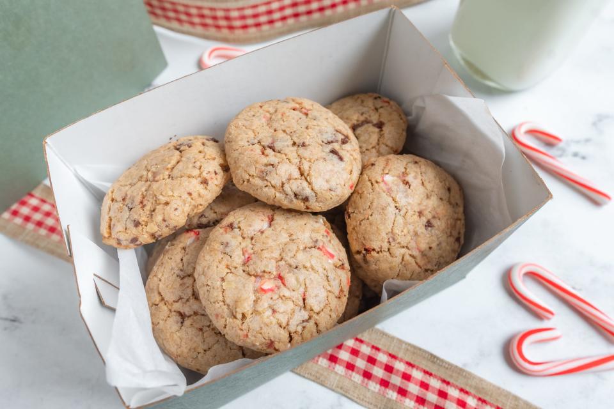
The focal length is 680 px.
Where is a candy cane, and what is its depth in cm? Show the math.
Pixel: (552, 160)
Opposite edges: (515, 127), (605, 204)
Apparent span = sqrt((605 - 515)^2 + (204 - 127)^2) = 118 px
Physical span: about 6.4 cm
Depth = focal length * physical span / apparent span = 680 * 6.4 / 118 = 36.9 cm
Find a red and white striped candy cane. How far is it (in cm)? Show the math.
Pixel: (219, 54)
Opposite edges: (198, 61), (244, 50)
Apparent span = sqrt((244 - 198)^2 + (61 - 50)^2) = 47 px
Physical span: about 2.9 cm
Depth = focal length * physical span / apparent span = 680 * 2.9 / 47 = 42.0 cm
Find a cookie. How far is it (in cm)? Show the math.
Pixel: (272, 277)
Opposite edges: (197, 268), (348, 287)
Apparent span = sqrt((348 - 197)^2 + (287 - 268)^2) = 152 px
Physical span: about 6.4 cm
Depth = focal length * physical span / apparent span = 680 * 6.4 / 152 = 28.6 cm
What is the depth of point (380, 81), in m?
0.363
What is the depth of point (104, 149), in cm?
31.9
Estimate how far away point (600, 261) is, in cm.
35.3
